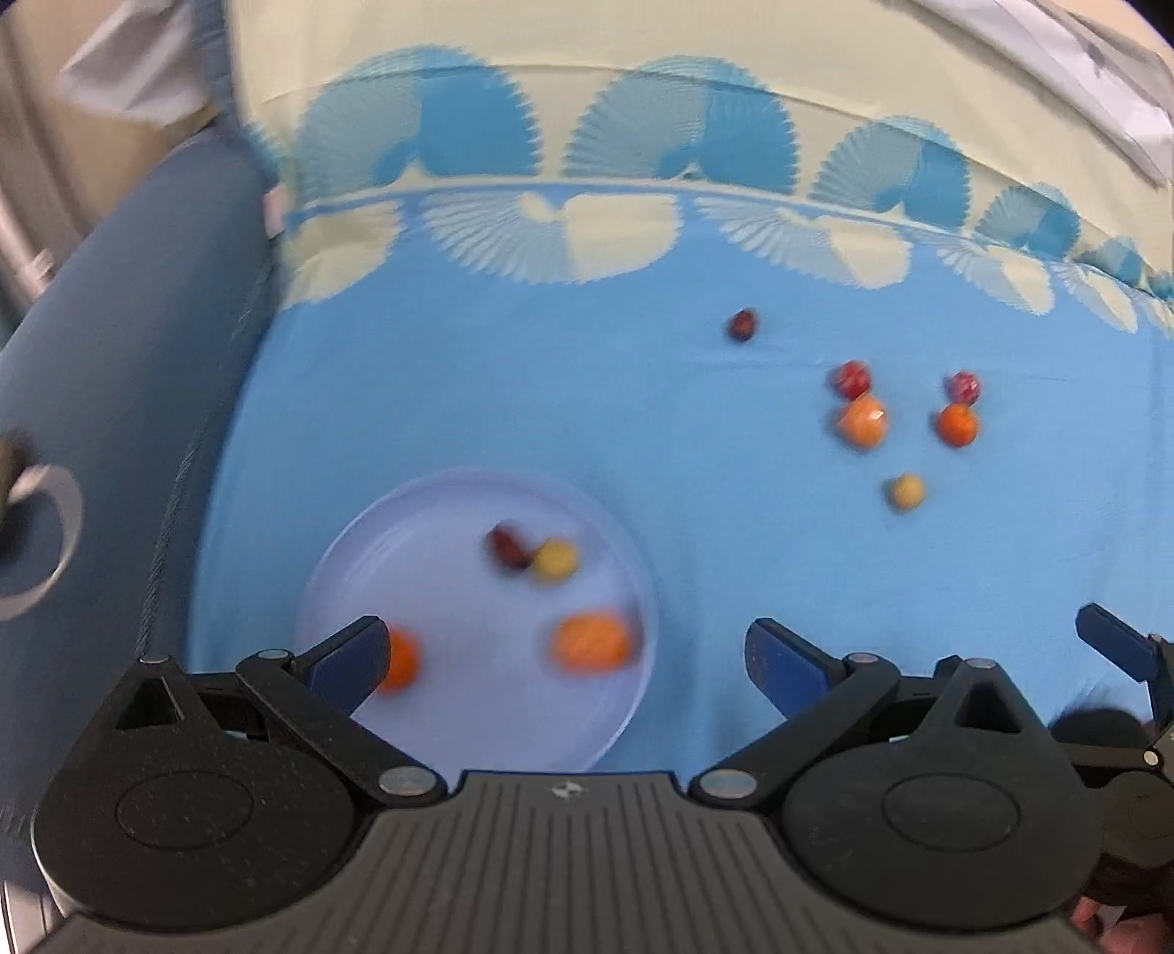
In the camera image, is it false that the orange fruit near (x=588, y=641) isn't on the red fruit near (x=853, y=379)'s left?
Answer: Yes
If a robot mixed up left and right and fetched what it thought was the right one of the red fruit near (x=853, y=379) and the orange fruit near (x=588, y=641) in this image, which would it bring, the orange fruit near (x=588, y=641) or the red fruit near (x=853, y=379)?
Answer: The orange fruit
Using top-left origin pixel coordinates, which of the red fruit near (x=853, y=379) or the orange fruit near (x=588, y=641) has the maximum vertical coordinate?
Answer: The orange fruit
